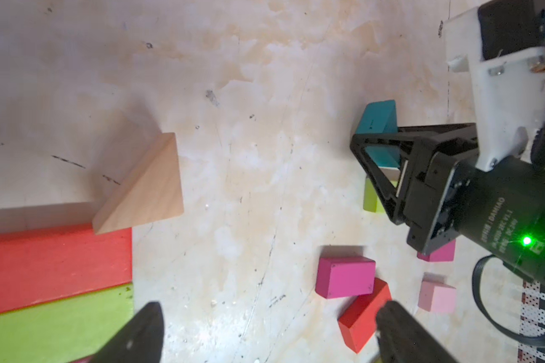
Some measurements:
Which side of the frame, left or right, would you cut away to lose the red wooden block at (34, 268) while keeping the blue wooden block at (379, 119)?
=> left
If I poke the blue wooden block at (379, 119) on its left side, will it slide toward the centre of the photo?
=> no
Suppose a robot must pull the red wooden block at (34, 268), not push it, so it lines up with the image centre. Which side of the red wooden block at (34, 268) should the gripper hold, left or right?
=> right
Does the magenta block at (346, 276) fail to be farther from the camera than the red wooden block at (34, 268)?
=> no
